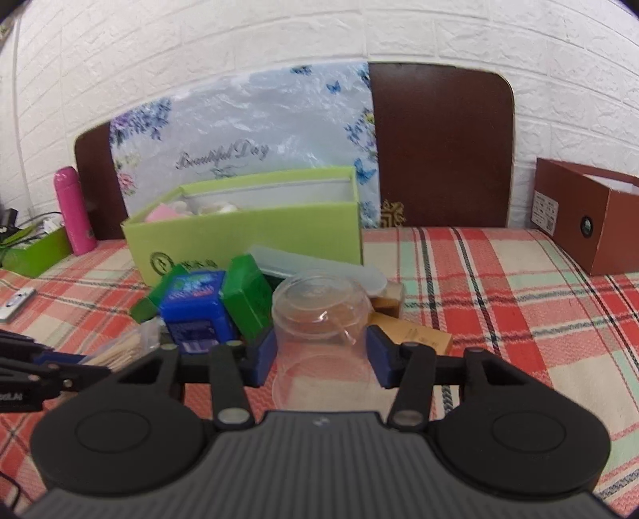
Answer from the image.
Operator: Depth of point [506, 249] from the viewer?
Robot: 325 mm
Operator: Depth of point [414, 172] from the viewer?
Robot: 395 mm
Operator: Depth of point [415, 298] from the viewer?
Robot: 280 mm
